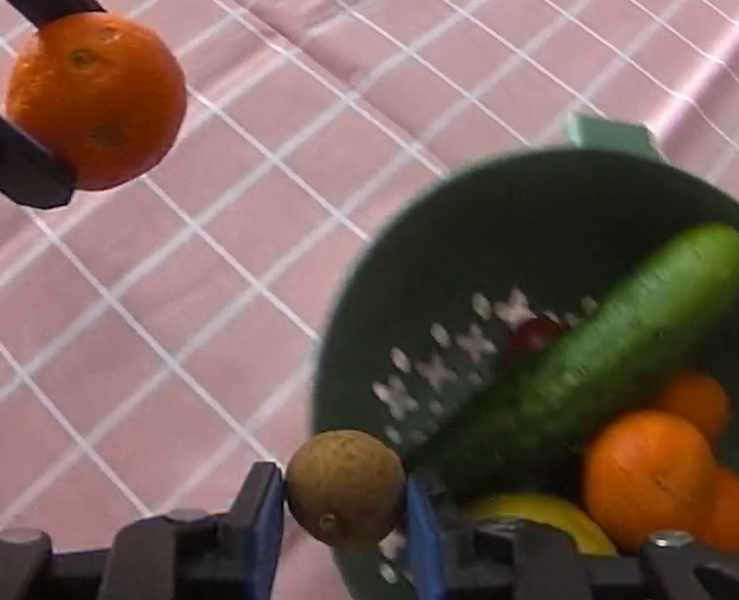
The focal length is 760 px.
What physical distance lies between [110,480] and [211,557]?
18.5 cm

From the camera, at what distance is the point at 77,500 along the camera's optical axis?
0.871 feet

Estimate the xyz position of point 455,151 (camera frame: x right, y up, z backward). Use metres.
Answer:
(0.039, 0.068, -0.347)

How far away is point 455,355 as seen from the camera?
304 mm

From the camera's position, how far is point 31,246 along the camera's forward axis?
30.4 centimetres

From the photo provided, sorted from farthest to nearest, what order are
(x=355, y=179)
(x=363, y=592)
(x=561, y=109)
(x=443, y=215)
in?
(x=561, y=109) > (x=355, y=179) > (x=443, y=215) > (x=363, y=592)

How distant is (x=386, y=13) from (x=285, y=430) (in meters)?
0.22

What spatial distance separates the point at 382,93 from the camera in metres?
0.35

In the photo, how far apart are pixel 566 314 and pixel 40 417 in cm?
21.6

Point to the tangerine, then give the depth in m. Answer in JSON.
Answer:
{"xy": [97, 99], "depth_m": 0.158}

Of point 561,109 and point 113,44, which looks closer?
point 113,44

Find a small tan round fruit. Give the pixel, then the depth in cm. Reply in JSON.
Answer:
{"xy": [345, 486], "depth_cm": 14.6}

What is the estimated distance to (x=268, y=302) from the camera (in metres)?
0.31

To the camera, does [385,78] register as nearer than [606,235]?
No

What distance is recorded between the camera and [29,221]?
0.31m

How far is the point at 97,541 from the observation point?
26.0cm

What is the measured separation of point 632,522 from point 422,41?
0.827ft

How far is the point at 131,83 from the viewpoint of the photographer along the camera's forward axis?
161 millimetres

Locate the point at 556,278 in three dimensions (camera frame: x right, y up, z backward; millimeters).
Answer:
(75, 9, -305)
